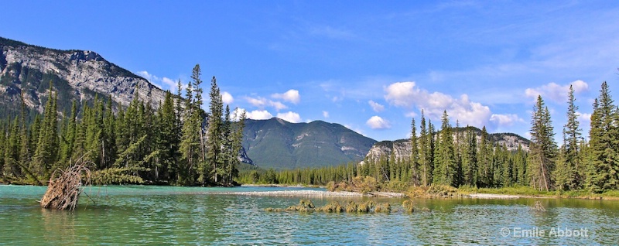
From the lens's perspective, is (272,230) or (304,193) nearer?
(272,230)

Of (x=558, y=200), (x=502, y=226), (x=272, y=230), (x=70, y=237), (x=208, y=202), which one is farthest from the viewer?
(x=558, y=200)

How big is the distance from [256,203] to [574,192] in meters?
59.3

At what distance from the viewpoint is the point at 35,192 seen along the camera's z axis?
49.1 m

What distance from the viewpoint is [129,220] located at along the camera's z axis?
25359 mm

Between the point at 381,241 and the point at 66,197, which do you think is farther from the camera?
the point at 66,197

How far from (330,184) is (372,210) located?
4088 centimetres

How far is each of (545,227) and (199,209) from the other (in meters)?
25.1

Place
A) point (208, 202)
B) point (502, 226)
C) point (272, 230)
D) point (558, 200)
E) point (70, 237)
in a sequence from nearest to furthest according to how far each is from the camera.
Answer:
1. point (70, 237)
2. point (272, 230)
3. point (502, 226)
4. point (208, 202)
5. point (558, 200)

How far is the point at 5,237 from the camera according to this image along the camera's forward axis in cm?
1798

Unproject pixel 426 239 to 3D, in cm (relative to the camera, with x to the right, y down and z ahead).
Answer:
(581, 577, 2158)

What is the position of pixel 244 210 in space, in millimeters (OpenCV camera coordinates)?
(-5224, 7101, 35219)

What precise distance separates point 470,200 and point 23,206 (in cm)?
5174

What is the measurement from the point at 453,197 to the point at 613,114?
33085 millimetres

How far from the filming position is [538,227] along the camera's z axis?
91.1ft

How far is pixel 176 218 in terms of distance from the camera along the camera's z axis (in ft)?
91.1

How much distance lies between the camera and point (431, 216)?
33.6m

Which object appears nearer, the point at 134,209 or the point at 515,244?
the point at 515,244

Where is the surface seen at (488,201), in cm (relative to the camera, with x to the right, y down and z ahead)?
(2397, 1051, 5828)

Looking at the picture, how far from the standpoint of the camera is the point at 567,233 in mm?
24969

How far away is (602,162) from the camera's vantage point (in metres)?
71.8

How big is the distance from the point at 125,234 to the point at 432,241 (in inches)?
571

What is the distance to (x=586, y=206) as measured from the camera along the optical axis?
49.4 m
